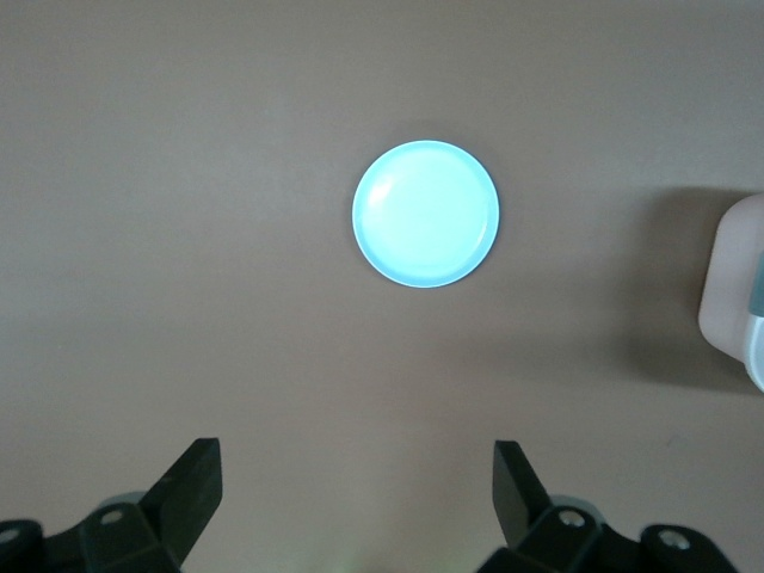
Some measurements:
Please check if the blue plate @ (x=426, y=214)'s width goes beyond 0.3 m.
no
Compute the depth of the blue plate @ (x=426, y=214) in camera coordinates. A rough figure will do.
approximately 60 cm
